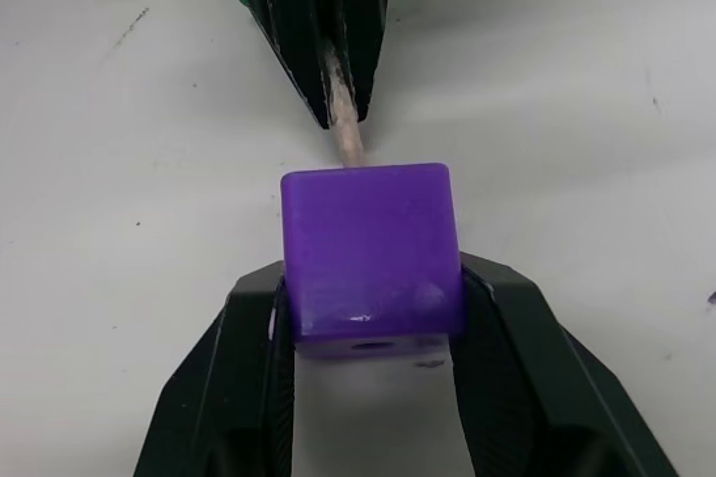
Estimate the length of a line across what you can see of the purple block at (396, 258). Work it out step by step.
True span ~ 2.8 cm
Edge pixels: (286, 266), (458, 255)
Span in pixels = sqrt((458 - 286)**2 + (266 - 255)**2) = 172 px
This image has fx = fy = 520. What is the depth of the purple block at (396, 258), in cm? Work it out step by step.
Distance from the camera = focal length * true span / span in pixels = 520 * 2.8 / 172 = 8.5 cm
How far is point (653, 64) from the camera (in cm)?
12.4
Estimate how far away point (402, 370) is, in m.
0.099
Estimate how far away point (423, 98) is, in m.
0.123
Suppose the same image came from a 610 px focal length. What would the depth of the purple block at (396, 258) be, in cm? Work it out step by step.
Distance from the camera = focal length * true span / span in pixels = 610 * 2.8 / 172 = 9.9 cm
